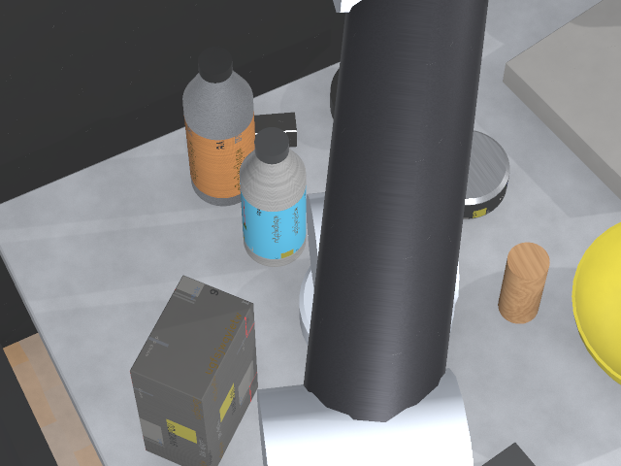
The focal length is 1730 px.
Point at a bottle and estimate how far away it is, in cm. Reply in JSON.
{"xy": [217, 127], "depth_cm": 153.7}
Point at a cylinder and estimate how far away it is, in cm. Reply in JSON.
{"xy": [523, 282], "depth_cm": 152.3}
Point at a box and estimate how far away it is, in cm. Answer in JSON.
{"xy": [196, 374], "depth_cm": 138.3}
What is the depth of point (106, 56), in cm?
190.4
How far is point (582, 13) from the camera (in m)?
1.730
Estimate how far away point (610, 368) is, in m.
1.493
